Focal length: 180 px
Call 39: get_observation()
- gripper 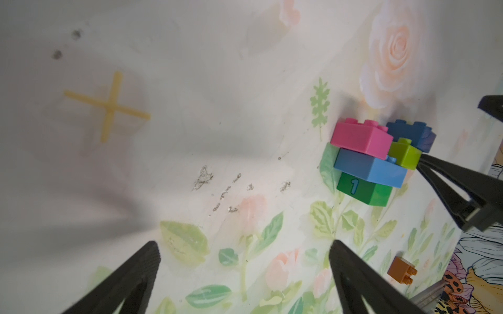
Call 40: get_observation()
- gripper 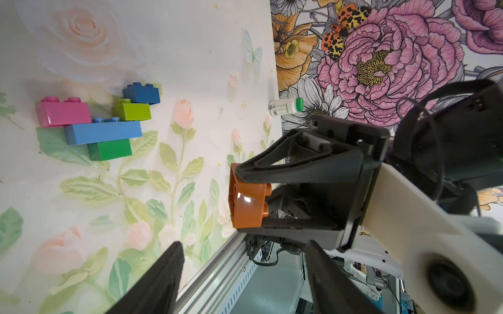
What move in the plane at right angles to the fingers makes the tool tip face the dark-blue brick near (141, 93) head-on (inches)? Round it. left: 5 inches and up: 2 inches
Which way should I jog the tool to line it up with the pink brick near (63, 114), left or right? left
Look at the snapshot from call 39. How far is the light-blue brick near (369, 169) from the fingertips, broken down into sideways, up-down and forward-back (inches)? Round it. right: 4 inches, up: 0 inches and forward: 2 inches
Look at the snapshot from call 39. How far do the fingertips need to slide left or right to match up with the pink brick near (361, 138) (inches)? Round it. right: 4 inches
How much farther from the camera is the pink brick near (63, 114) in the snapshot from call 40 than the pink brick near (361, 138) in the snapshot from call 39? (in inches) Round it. 1 inch
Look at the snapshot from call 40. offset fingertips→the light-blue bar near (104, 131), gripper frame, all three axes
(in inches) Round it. left: 6 inches, up: 1 inch and forward: 5 inches
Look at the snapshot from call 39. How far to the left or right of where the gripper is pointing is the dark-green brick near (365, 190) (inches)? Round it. right: 4 inches
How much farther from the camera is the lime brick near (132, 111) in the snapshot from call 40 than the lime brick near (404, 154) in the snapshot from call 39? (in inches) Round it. 2 inches
